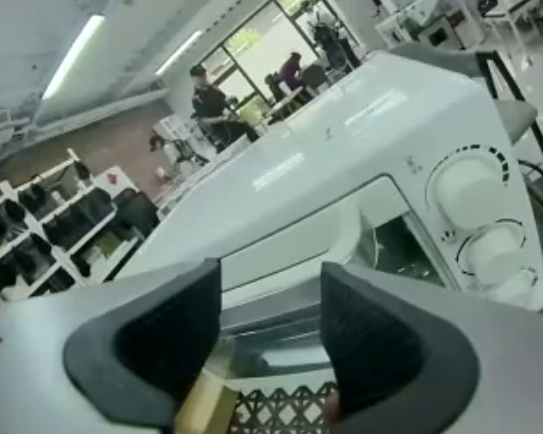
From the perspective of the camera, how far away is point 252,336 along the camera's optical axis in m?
0.442

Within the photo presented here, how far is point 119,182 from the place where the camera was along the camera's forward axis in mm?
3341

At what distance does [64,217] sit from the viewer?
258.2cm

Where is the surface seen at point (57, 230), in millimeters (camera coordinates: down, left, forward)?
(281, 2251, 2453)

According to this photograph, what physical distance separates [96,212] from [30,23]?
2.206m

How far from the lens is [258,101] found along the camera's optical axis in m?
4.362

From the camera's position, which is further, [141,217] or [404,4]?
[141,217]

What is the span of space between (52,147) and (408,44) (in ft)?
14.695

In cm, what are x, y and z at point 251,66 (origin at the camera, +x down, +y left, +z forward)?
(-257.5, 35.4, 406.1)

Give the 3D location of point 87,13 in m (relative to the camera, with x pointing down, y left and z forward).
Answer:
(-1.986, 1.996, 1.875)

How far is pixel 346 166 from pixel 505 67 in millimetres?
1000

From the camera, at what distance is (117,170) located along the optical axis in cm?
336.6

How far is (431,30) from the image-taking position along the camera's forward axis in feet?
6.436

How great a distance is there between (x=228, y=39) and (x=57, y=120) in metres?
3.146

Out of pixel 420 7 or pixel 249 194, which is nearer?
pixel 249 194

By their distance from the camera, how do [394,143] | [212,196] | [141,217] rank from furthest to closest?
[141,217]
[212,196]
[394,143]

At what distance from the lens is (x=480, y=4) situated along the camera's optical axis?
170.7 cm

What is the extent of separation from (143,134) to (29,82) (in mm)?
2492

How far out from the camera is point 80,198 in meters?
2.814

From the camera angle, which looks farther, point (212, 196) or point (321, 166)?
point (212, 196)

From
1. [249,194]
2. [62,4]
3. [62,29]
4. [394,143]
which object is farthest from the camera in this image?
[62,29]

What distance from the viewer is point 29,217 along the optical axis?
2194 mm

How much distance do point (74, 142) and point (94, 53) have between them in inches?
57.39
